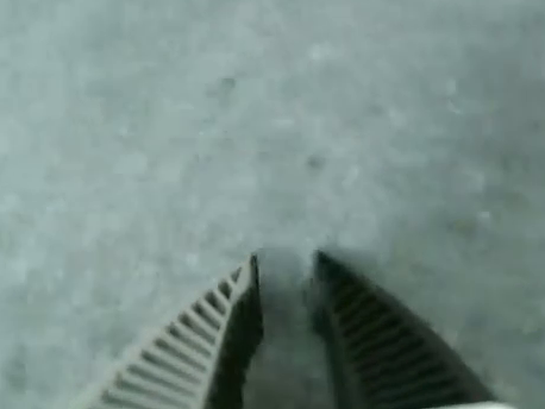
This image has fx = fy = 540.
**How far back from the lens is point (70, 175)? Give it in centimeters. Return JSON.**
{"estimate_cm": 11.2}

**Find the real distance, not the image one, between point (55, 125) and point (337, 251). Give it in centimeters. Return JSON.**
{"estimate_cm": 6.3}

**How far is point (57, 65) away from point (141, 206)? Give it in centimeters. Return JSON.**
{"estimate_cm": 3.3}

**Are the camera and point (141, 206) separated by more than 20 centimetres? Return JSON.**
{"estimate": false}

